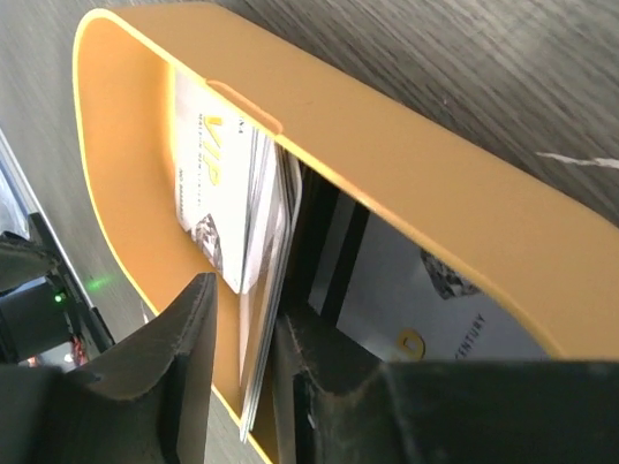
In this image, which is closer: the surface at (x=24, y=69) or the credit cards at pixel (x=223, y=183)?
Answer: It looks like the credit cards at pixel (x=223, y=183) is nearer.
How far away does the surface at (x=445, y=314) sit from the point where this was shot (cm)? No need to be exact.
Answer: The camera is 12 cm from the surface at (x=445, y=314).
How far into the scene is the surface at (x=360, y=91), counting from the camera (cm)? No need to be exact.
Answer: Approximately 12 cm.
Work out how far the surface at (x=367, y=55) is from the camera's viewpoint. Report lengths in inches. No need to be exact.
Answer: 5 in or so.
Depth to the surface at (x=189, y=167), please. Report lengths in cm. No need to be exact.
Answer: I'd say 18 cm.
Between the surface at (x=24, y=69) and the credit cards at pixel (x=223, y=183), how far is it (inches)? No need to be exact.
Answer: Roughly 12 in in a straight line.
